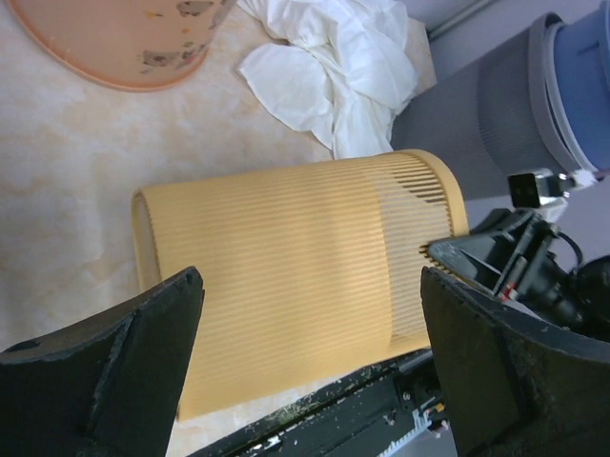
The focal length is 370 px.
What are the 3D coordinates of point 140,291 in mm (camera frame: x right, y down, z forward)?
(-202, 75, 441)

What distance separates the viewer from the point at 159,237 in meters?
0.30

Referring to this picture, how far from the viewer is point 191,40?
40.3cm

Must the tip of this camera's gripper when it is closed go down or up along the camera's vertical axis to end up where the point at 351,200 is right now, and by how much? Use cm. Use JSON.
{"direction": "up", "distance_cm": 4.6}

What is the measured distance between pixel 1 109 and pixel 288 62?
14.64 inches

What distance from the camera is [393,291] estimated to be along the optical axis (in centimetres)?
35.5

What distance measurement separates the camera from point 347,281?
340 millimetres

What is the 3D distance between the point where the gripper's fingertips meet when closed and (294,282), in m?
0.18

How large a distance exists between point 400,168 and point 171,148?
299 millimetres

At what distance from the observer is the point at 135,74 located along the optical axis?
43.4 cm

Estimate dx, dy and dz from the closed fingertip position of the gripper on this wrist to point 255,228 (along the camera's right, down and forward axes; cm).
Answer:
(-4.7, -1.9, 17.1)

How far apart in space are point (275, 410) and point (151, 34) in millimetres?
491

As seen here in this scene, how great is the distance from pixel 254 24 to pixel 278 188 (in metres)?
0.40

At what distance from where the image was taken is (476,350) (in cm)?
9.8

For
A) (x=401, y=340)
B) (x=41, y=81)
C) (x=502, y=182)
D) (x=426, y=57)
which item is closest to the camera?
(x=401, y=340)

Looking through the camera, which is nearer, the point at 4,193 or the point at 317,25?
the point at 4,193

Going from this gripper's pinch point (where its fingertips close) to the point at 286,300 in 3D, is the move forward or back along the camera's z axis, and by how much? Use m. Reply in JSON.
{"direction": "forward", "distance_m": 0.172}

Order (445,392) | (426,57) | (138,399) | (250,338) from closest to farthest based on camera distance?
(138,399)
(445,392)
(250,338)
(426,57)

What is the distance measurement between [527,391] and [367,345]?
0.29 metres

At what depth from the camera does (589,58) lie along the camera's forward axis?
0.49 metres

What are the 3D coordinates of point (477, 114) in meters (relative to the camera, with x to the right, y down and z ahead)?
(0.260, -0.178, 0.576)

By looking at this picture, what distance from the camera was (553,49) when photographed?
51.7cm

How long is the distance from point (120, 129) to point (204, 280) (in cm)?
26.8

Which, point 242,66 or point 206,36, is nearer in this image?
point 206,36

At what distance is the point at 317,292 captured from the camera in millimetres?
331

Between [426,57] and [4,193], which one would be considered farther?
[426,57]

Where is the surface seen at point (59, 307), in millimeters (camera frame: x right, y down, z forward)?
(-266, 84, 392)
